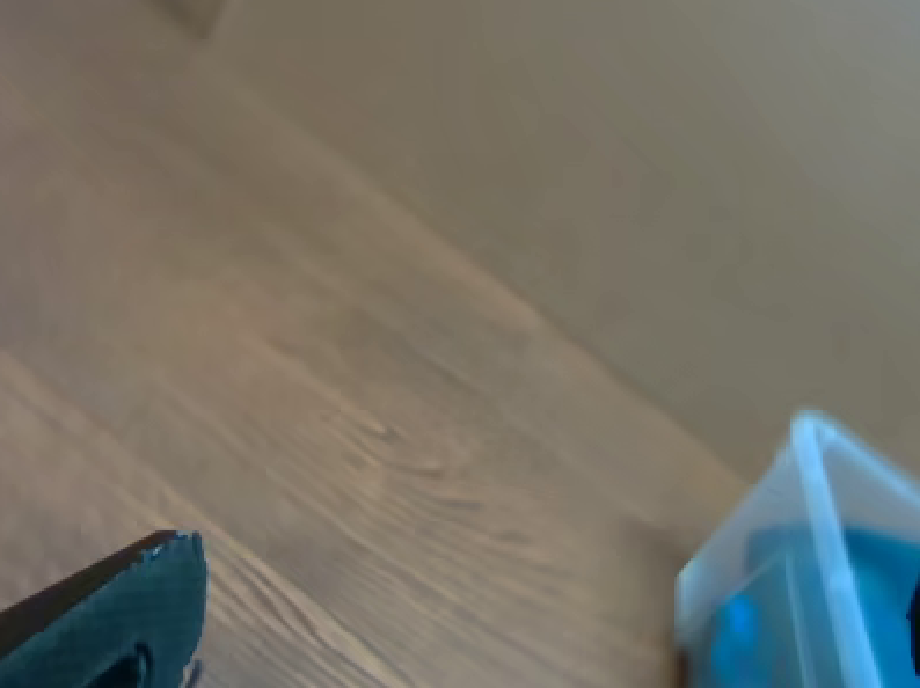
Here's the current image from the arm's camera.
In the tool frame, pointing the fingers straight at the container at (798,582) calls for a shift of 11.1 cm to the right and 20.0 cm down.
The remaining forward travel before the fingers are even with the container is 19.2 cm.
